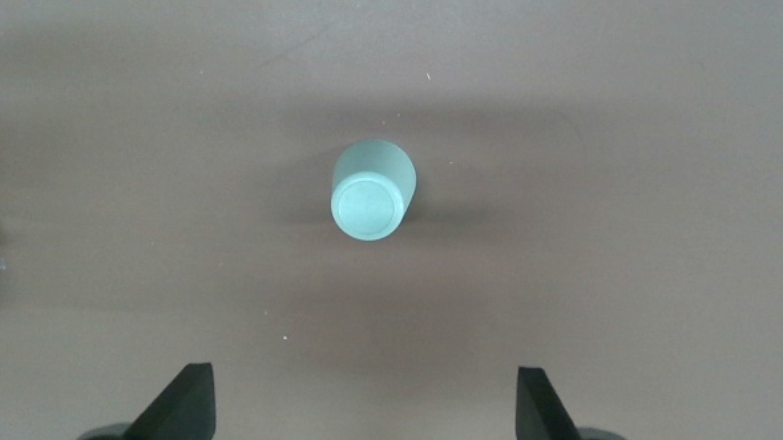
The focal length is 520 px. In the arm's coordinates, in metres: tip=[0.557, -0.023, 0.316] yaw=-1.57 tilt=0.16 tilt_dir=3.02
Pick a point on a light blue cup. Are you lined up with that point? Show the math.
Light blue cup: pixel (372, 173)
Where the gripper would land: (393, 187)
Error right in the picture ≈ -0.015 m
Error up in the picture ≈ 0.009 m
Picture right, in the arm's axes = (cos(yaw), sin(yaw)) = (cos(-1.57), sin(-1.57)) = (0.001, -1.000)
Picture up, in the arm's axes = (-sin(yaw), cos(yaw)) = (1.000, 0.001)
Move = error right × picture right + error up × picture up = -0.015 × (0.001, -1.000) + 0.009 × (1.000, 0.001) = (0.009, 0.015) m
New position = tip + move = (0.557, -0.023) + (0.009, 0.015) = (0.566, -0.008) m
Distance to move = √(0.009² + 0.015²) = 0.017 m
Lined up (within 0.02 m)? 0.017 < 0.02, so yes
